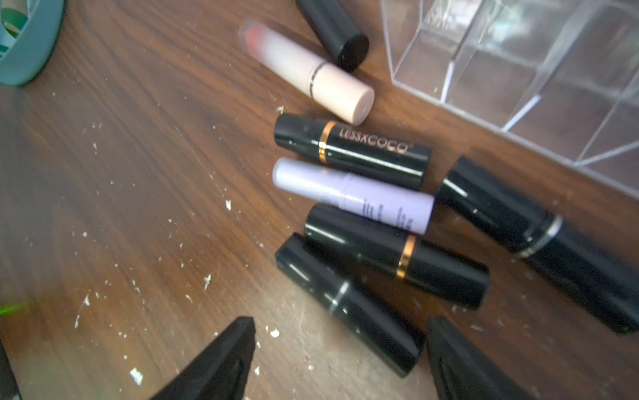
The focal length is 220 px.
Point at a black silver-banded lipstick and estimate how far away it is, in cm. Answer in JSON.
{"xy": [345, 301], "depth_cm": 10.2}
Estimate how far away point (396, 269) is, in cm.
9.6
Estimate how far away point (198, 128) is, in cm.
16.7
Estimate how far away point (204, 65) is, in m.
0.17
